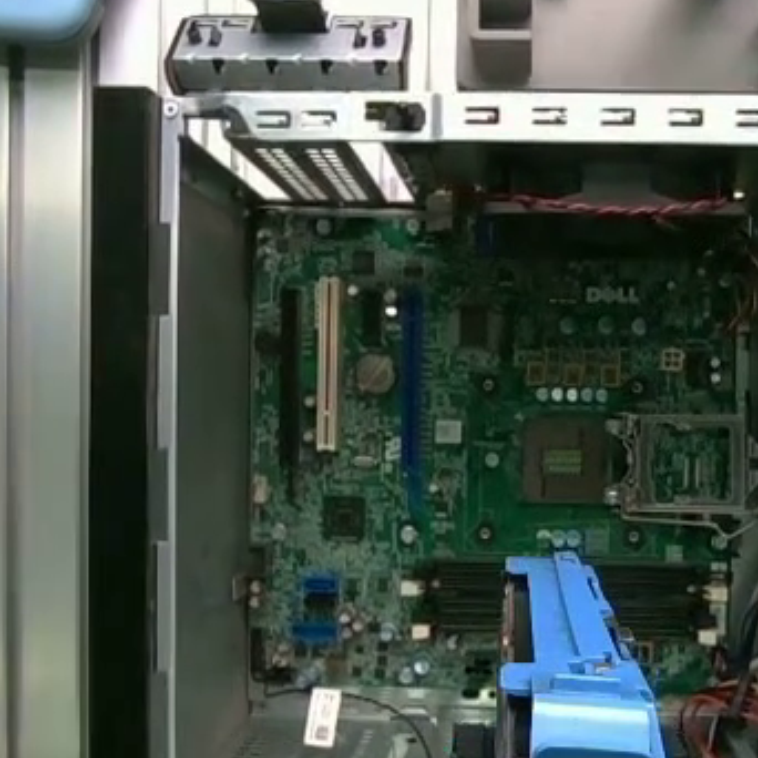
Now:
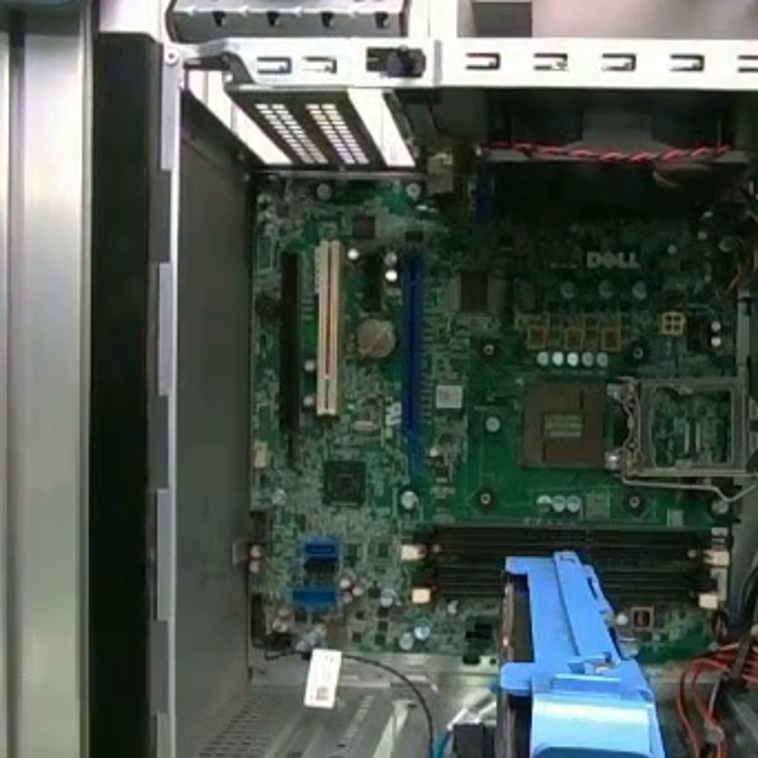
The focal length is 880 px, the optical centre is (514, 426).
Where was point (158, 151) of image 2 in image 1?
[157, 205]
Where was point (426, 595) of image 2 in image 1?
[426, 630]
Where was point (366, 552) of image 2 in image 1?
[366, 587]
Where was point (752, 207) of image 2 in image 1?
[750, 245]
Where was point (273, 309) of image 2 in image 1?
[273, 344]
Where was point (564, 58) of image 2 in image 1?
[562, 112]
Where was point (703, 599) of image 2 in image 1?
[702, 635]
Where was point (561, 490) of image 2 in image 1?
[561, 525]
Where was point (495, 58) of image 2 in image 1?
[494, 112]
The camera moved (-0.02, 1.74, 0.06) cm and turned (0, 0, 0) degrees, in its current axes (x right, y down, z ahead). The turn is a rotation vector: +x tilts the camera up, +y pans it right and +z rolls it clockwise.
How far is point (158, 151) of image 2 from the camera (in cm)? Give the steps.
In image 1: (157, 205)
Lens distortion: small
Corrected for the turn = (157, 205) rotated by (0, 0, 0) degrees = (157, 205)
Parallax in y = 205 - 151 = 54 px
Pixels from centre = 205 - 426 = -221 px
Depth = (focal length * move down - pixels from centre * move ahead) / parallax = (880 * 1.74 - (-221) * 0.06) / 54 = (1531.2 - (-13.26)) / 54 = 1544.46 / 54 = 28.6 cm
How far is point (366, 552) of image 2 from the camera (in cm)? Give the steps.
In image 1: (366, 587)
Lens distortion: small
Corrected for the turn = (366, 587) rotated by (0, 0, 0) degrees = (366, 587)
Parallax in y = 587 - 552 = 35 px
Pixels from centre = 587 - 426 = 161 px
Depth = (focal length * move down - pixels from centre * move ahead) / parallax = (880 * 1.74 - 161 * 0.06) / 35 = (1531.2 - 9.66) / 35 = 1521.54 / 35 = 43.5 cm
